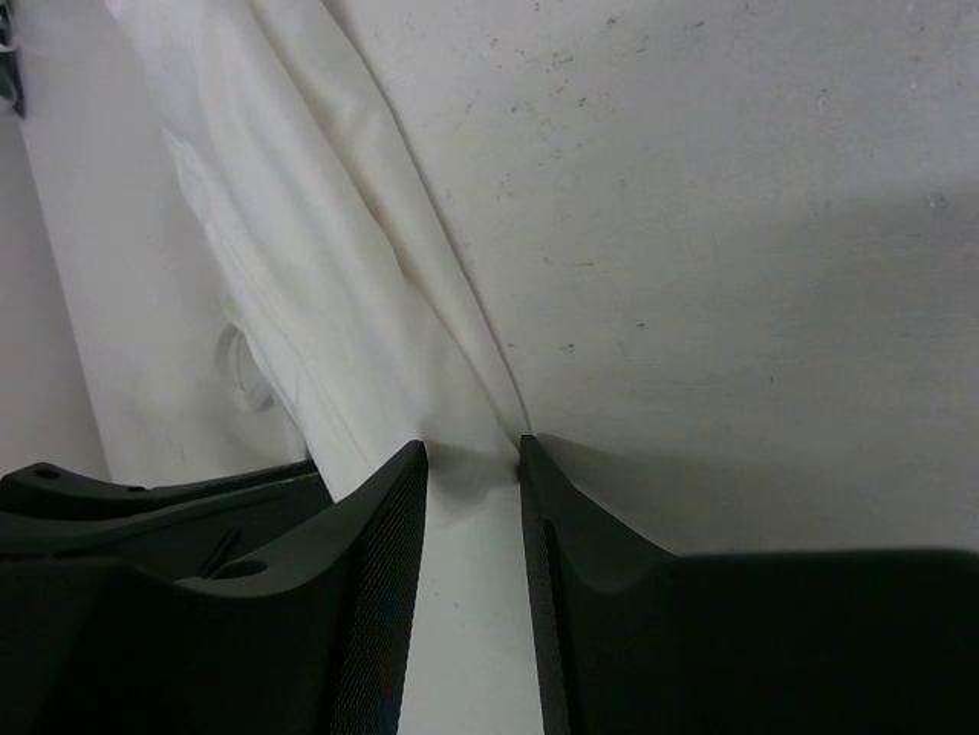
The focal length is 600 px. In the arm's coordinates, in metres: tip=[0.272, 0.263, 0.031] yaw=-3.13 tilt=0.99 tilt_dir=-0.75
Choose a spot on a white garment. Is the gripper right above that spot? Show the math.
White garment: at (361, 322)
Where the gripper would land: (483, 447)
Error right in the image ≈ -0.037 m
Error up in the image ≈ 0.029 m
Image right, in the arm's axes = (cos(yaw), sin(yaw)) = (cos(-3.13), sin(-3.13)) = (-1.000, -0.012)
Image up, in the arm's axes = (-sin(yaw), cos(yaw)) = (0.012, -1.000)
Move = error right × image right + error up × image up = -0.037 × (-1.000, -0.012) + 0.029 × (0.012, -1.000) = (0.037, -0.029) m
Target = tip + move = (0.272, 0.263) + (0.037, -0.029) = (0.309, 0.234) m
Length of the move = √(0.037² + (-0.029)²) = 0.047 m
Lined up (within 0.02 m)? 0.047 ≥ 0.02, so no
